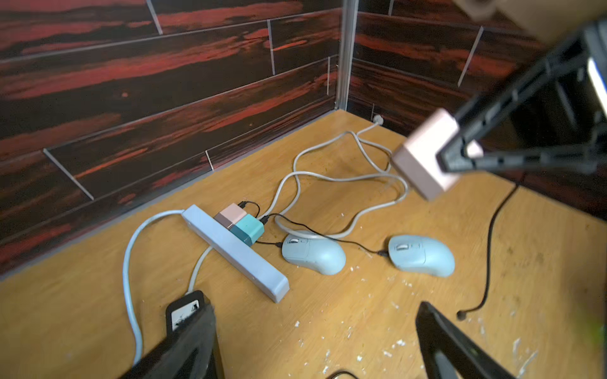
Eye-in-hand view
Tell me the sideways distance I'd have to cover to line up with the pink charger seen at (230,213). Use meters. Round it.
left by 0.14
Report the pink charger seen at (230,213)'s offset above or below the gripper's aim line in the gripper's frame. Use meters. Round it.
down by 0.11
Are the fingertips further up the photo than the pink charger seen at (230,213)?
no
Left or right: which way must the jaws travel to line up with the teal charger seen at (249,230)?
left
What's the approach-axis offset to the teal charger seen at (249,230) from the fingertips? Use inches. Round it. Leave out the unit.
9
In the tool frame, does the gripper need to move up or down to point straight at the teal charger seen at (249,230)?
down
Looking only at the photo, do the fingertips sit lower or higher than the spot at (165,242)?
lower
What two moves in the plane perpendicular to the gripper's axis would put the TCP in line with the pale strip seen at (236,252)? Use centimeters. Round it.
left by 11, down by 14
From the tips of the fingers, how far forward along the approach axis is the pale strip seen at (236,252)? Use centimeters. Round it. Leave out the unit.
19
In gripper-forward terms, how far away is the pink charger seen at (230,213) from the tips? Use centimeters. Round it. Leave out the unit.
26
